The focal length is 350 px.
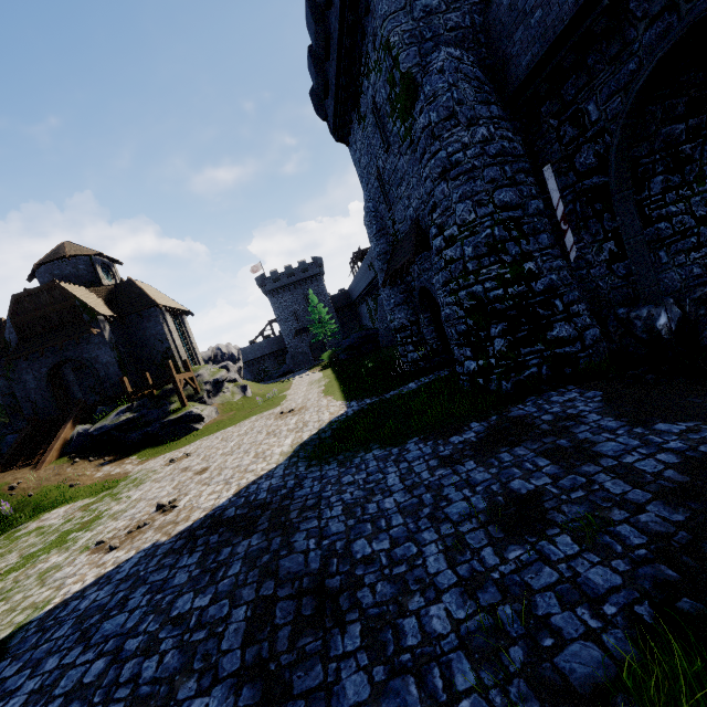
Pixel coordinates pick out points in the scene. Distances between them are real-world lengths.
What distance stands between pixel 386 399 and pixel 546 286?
751 centimetres

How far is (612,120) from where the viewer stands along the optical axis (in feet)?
28.5

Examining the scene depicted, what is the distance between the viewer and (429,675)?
3371 mm

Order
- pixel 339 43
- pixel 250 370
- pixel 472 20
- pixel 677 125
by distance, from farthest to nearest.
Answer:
1. pixel 250 370
2. pixel 339 43
3. pixel 472 20
4. pixel 677 125

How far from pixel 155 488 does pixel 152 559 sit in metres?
6.28

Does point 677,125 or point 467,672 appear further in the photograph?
point 677,125

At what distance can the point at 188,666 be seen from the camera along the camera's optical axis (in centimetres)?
427

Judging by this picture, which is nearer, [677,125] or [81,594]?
[81,594]

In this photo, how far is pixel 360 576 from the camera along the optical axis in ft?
16.3

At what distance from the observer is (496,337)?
1046 cm

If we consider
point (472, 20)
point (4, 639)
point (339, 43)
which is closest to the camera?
point (4, 639)

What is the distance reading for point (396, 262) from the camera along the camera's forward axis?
1623cm

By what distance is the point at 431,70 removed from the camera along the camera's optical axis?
1068cm

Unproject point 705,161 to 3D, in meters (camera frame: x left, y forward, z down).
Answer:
(-9.24, 9.28, -5.03)

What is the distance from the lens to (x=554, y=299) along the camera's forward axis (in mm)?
10039

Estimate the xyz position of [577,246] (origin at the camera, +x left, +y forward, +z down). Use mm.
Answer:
(-7035, 11117, -3353)

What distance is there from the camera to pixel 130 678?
4285 mm

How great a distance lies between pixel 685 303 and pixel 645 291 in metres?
1.15

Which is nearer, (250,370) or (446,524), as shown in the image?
(446,524)

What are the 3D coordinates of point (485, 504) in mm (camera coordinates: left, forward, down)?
(-2105, 5637, 2404)

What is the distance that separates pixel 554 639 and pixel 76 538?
1203cm

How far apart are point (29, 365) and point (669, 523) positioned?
110 ft

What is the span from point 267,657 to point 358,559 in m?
1.66
